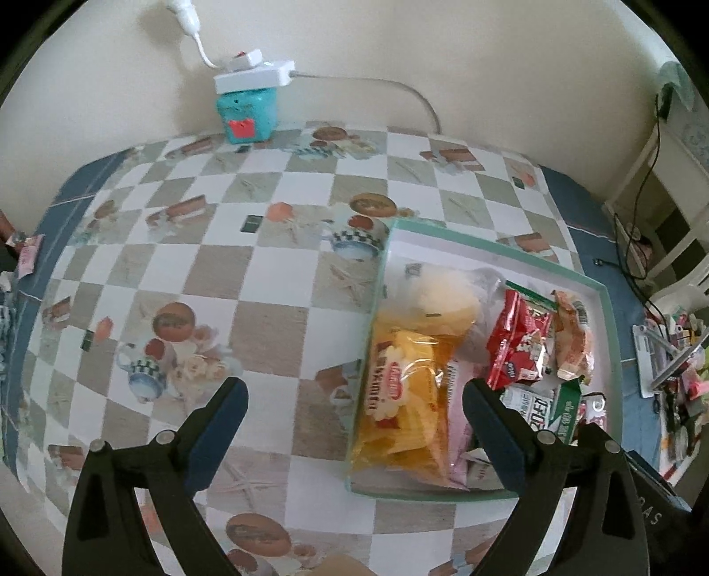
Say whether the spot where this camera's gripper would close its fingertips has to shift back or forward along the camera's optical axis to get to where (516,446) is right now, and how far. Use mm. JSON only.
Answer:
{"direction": "back", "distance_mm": 67}

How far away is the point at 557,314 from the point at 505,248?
90mm

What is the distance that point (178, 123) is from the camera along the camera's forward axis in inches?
13.73

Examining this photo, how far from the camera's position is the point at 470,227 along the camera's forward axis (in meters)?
0.286

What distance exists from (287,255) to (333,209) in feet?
0.250

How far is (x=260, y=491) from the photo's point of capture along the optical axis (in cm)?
16.1

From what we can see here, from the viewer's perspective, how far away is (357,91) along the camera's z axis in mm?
329

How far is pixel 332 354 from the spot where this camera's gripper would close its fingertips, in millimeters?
86

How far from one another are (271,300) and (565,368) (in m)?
0.275

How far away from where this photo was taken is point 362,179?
310 mm

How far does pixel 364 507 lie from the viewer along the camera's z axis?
0.530 feet

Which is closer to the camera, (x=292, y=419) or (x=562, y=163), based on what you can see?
(x=292, y=419)

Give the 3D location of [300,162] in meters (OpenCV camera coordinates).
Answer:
(-0.070, -0.188, 0.322)

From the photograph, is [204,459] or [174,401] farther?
[174,401]

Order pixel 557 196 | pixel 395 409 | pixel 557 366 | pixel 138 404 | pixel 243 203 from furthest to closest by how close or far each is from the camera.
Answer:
pixel 557 196 > pixel 243 203 > pixel 557 366 > pixel 138 404 > pixel 395 409

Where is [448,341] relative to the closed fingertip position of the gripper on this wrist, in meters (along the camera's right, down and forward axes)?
(0.061, -0.011, 0.035)

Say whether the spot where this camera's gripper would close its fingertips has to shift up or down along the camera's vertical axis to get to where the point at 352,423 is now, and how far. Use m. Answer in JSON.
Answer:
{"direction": "down", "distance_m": 0.055}

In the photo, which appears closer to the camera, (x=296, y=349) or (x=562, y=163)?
(x=296, y=349)

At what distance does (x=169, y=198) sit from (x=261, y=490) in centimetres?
36.0

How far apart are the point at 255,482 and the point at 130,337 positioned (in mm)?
184

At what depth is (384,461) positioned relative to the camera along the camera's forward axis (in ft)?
0.476

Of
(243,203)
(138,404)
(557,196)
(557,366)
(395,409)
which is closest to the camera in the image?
(395,409)

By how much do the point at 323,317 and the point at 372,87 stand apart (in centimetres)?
36.2

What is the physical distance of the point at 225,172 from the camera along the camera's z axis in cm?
31.2

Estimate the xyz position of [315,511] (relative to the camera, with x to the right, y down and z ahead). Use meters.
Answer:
(-0.028, 0.154, 0.158)

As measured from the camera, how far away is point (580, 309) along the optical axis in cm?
20.1

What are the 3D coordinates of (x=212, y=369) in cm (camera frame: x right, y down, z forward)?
(-11.8, 5.4, 20.1)
